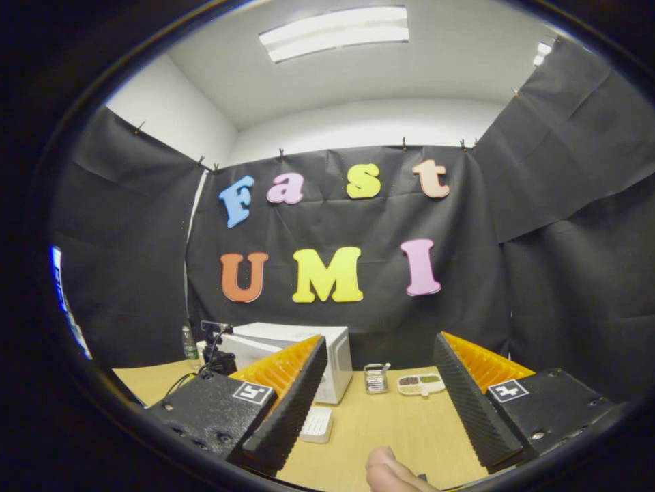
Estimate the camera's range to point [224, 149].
about 2071 mm

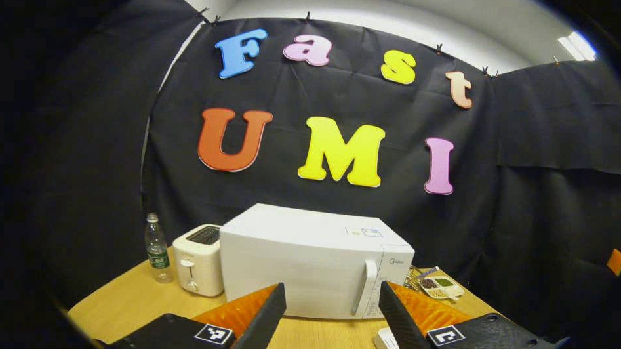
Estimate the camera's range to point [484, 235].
about 769 mm

